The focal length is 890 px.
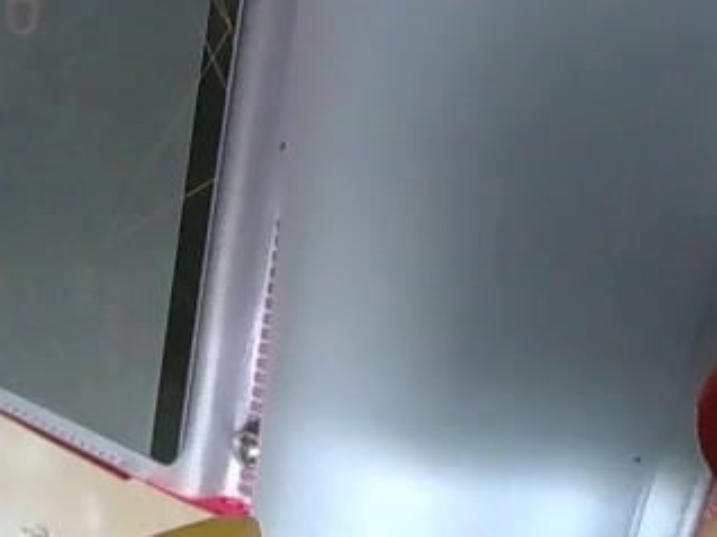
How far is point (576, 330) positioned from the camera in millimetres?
94

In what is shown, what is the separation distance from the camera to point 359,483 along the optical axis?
11.0 cm

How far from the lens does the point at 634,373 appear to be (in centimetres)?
9.3

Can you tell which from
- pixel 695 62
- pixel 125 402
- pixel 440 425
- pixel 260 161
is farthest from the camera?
pixel 125 402

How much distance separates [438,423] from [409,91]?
0.038 metres

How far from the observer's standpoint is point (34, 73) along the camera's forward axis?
141 millimetres

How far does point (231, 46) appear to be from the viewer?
0.402 ft

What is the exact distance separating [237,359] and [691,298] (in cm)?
7.2

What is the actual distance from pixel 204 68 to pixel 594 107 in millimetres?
60

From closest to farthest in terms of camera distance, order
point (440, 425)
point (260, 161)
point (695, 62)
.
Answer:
point (695, 62)
point (440, 425)
point (260, 161)

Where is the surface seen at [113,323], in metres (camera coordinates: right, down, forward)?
(-0.037, 0.008, 0.144)

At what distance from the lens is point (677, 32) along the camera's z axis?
8.2 centimetres

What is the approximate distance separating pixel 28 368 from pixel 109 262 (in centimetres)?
2.8

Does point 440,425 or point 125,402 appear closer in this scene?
point 440,425

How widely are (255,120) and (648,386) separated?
6.4cm

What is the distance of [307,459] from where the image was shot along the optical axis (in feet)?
0.371

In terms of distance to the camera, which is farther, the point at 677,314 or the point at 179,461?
the point at 179,461

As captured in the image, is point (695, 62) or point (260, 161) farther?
point (260, 161)

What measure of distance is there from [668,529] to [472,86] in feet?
0.178

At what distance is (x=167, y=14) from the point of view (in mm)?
126

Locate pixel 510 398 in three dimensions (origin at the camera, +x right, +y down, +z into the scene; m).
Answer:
(0.017, 0.014, 0.098)

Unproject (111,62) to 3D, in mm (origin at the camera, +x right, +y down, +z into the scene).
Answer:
(-35, -30, 133)

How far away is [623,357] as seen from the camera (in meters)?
0.093
